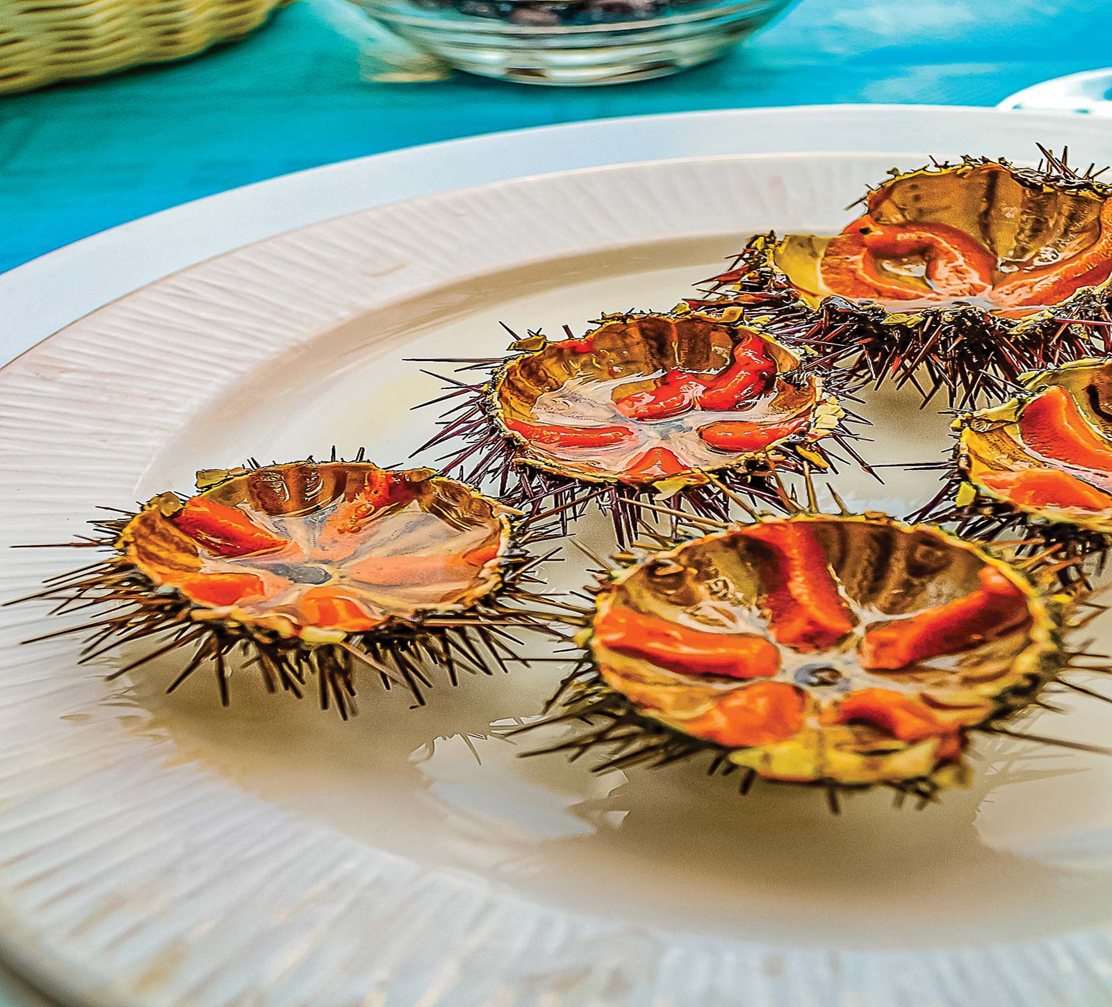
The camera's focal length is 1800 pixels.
### What is the distance between the orange sea urchin roe seen at (687, 646) and the sea urchin shell seen at (815, 651), measured point to point? Answer in a sentence.
Measured in 3D, the distance from the orange sea urchin roe seen at (687, 646) to the sea urchin shell seen at (815, 651) is 1.5 cm.

